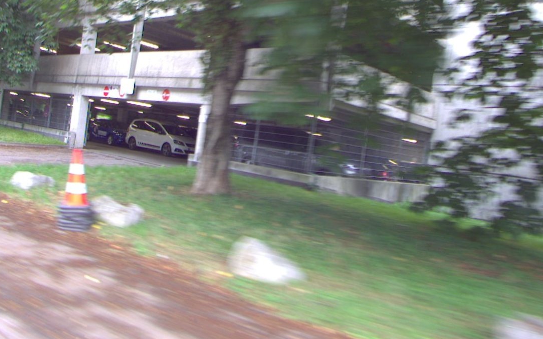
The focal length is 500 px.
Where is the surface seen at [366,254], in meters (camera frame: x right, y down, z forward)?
(1.28, 1.11, 6.90)

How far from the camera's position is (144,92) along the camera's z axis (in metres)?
17.3

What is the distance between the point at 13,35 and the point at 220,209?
13929 mm

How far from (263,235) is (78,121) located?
50.8 ft

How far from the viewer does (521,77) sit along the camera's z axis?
7.59 meters

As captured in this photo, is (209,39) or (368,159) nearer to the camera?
(209,39)

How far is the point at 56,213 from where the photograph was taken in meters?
7.20

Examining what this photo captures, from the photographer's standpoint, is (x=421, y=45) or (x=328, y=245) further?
(x=328, y=245)

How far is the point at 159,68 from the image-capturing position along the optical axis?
16551 mm

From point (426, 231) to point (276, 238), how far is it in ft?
11.2

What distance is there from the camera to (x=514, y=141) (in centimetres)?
860

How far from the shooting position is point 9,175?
975 centimetres

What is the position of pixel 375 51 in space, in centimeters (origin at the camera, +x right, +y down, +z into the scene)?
(155, -170, 752)

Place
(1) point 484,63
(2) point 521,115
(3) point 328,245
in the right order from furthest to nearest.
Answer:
(1) point 484,63
(2) point 521,115
(3) point 328,245

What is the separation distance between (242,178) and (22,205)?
6.18 meters

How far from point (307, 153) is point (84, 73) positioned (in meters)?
11.3

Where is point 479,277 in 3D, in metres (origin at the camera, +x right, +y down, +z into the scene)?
(2.57, 1.29, 6.45)

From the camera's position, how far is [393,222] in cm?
951

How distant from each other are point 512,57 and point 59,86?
727 inches

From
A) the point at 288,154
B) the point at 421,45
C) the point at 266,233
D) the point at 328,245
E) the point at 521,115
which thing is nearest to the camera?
the point at 421,45

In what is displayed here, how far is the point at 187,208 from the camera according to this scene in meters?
8.29

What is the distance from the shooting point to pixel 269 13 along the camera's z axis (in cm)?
341

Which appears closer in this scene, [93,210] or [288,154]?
[93,210]
